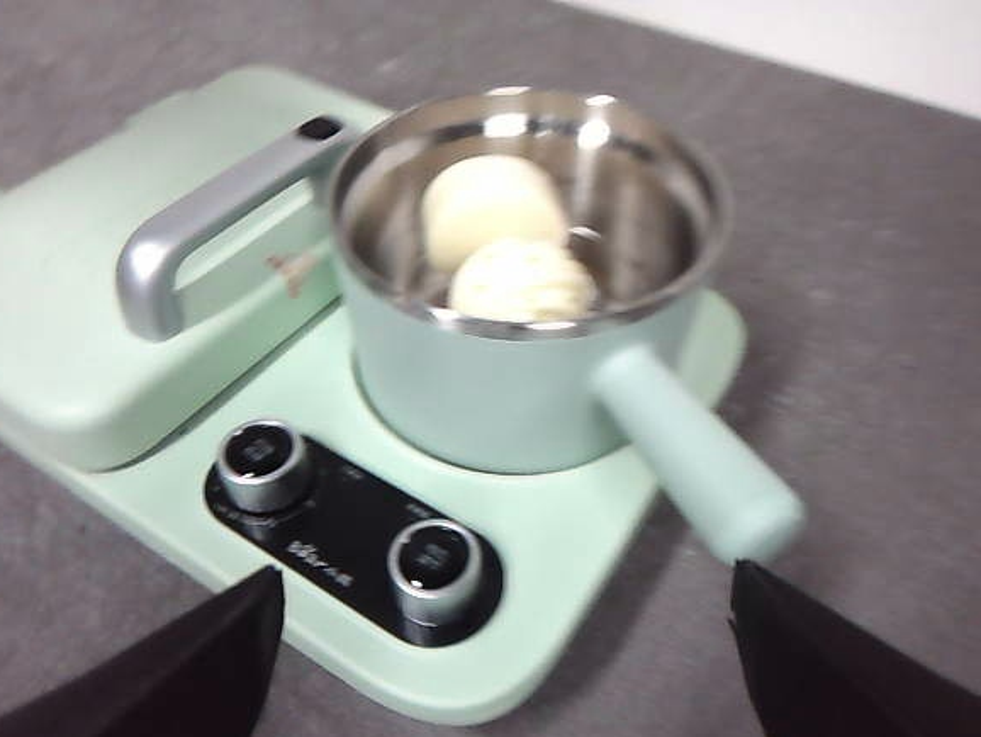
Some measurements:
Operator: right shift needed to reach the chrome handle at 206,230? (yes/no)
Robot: No
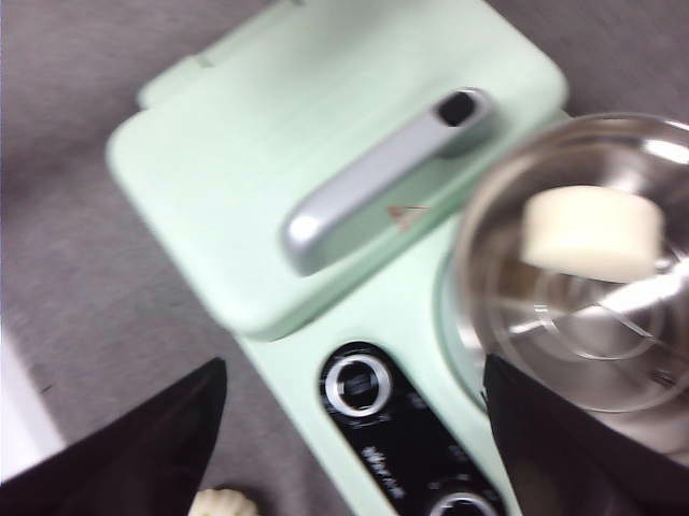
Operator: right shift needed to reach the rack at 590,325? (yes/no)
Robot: Yes
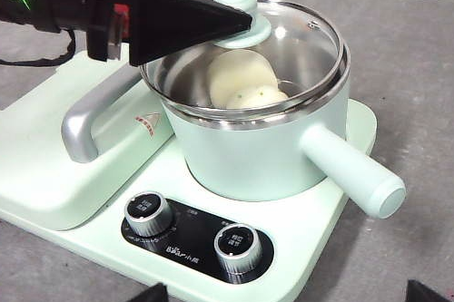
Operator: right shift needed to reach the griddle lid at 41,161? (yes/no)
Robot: No
